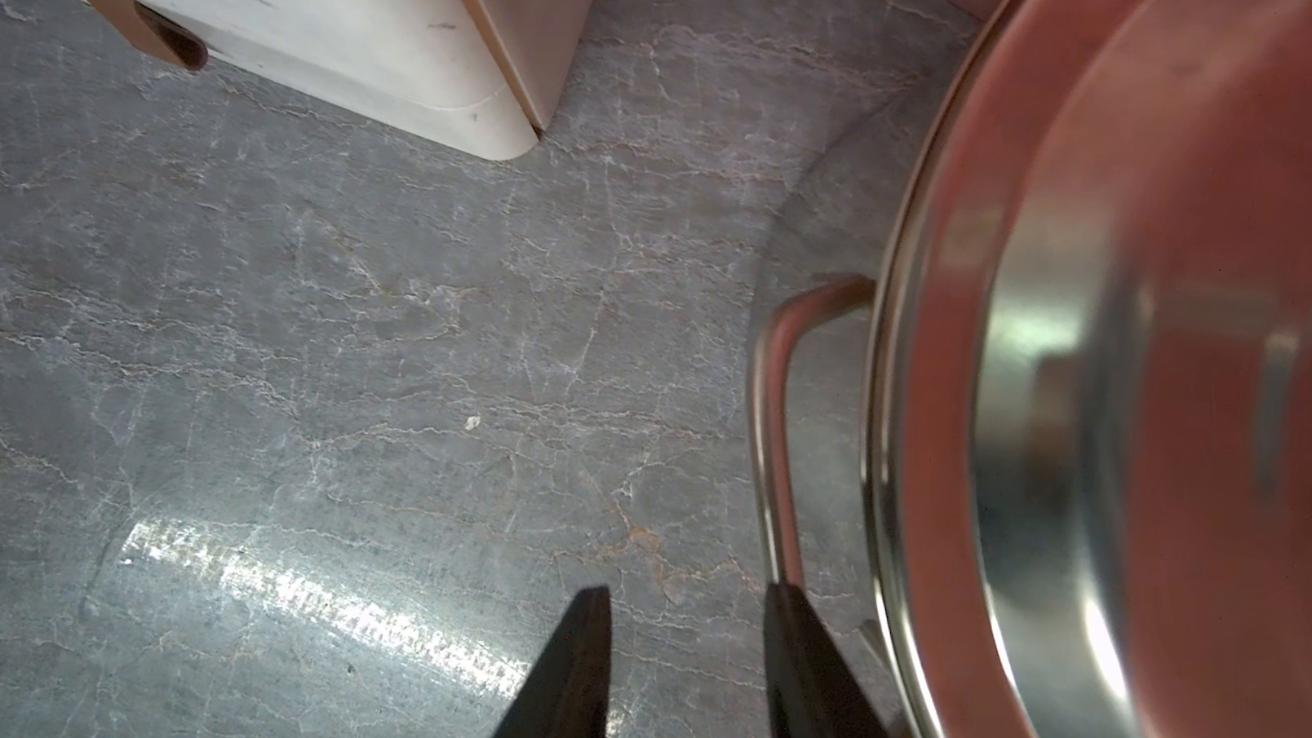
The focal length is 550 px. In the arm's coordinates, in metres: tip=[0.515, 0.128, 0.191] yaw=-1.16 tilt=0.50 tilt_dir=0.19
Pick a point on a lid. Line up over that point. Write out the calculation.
Lid: at (1179, 210)
Spot straight below the gripper: (641, 426)
Error right in the image ≈ 0.094 m
Error up in the image ≈ 0.068 m
Image right, in the arm's axes = (cos(yaw), sin(yaw)) = (cos(-1.16), sin(-1.16)) = (0.399, -0.917)
Image up, in the arm's axes = (-sin(yaw), cos(yaw)) = (0.917, 0.399)
Move = error right × image right + error up × image up = 0.094 × (0.399, -0.917) + 0.068 × (0.917, 0.399) = (0.100, -0.059) m
Target = tip + move = (0.515, 0.128) + (0.100, -0.059) = (0.615, 0.069) m
Distance to move = √(0.100² + (-0.059)²) = 0.116 m
Lined up to begin with (within 0.02 m)? 0.116 ≥ 0.02, so no
